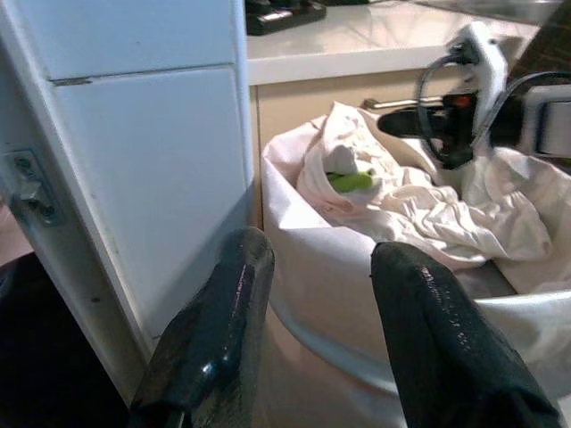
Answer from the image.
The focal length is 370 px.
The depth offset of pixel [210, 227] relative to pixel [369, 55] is -21.5 cm.
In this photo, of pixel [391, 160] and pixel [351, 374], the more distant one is pixel [391, 160].
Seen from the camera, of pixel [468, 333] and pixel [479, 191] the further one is pixel [479, 191].
